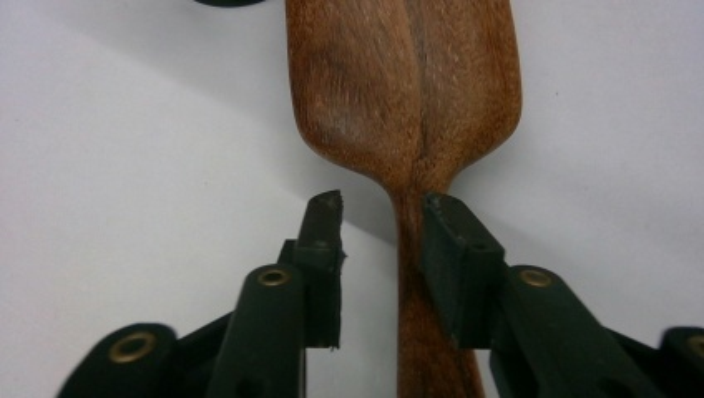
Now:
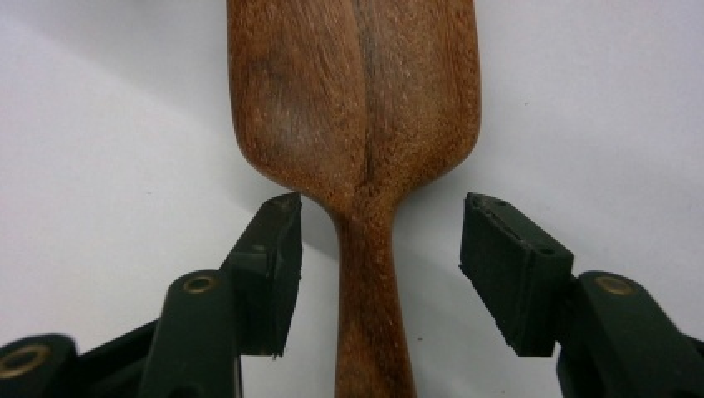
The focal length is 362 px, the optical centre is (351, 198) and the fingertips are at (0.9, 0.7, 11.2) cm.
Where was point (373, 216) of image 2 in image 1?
[430, 188]
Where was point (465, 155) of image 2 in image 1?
[511, 131]
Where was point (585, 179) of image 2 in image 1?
[621, 160]
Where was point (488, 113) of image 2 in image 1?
[527, 98]
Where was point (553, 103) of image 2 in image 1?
[585, 91]
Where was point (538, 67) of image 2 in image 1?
[567, 58]
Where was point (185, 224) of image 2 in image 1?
[242, 212]
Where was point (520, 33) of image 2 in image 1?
[548, 29]
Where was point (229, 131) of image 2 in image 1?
[288, 119]
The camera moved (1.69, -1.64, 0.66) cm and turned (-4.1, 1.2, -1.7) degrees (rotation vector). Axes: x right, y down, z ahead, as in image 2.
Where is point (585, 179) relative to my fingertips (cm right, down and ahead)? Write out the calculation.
Same point in image 1: (621, 160)
Lens distortion: small
Corrected for the turn = (621, 160) rotated by (4.1, -1.2, 1.7) degrees = (613, 142)
Disparity in y = 142 - 179 = -37 px
Pixels from centre = 142 - 198 = -56 px
Depth = (focal length · move down - pixels from centre · move ahead) / disparity = (362 · (-1.64) - (-56) · 0.66) / (-37) = (-593.68 - (-36.96)) / (-37) = -556.72 / (-37) = 15.0 cm
Right of the camera = (x - centre x) · depth / focal length = (585 - 351) · 15.0 / 362 = 9.7 cm
Down from the camera = (y - centre y) · depth / focal length = (179 - 198) · 15.0 / 362 = -0.8 cm
Offset = (right, down, depth) - fingertips = (9.7, -0.8, 15.0) - (0.9, 0.7, 11.2) = (8.8, -1.5, 3.8) cm
Is that point where the fingertips would close? no
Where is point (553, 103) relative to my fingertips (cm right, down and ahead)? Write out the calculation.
Same point in image 1: (585, 91)
Lens distortion: small
Corrected for the turn = (585, 91) rotated by (4.1, -1.2, 1.7) degrees = (583, 71)
Disparity in y = 71 - 103 = -32 px
Pixels from centre = 71 - 198 = -127 px
Depth = (focal length · move down - pixels from centre · move ahead) / disparity = (362 · (-1.64) - (-127) · 0.66) / (-32) = (-593.68 - (-83.82)) / (-32) = -509.86 / (-32) = 15.9 cm
Right of the camera = (x - centre x) · depth / focal length = (553 - 351) · 15.9 / 362 = 8.9 cm
Down from the camera = (y - centre y) · depth / focal length = (103 - 198) · 15.9 / 362 = -4.2 cm
Offset = (right, down, depth) - fingertips = (8.9, -4.2, 15.9) - (0.9, 0.7, 11.2) = (8.0, -4.9, 4.7) cm
Is that point where the fingertips would close? no
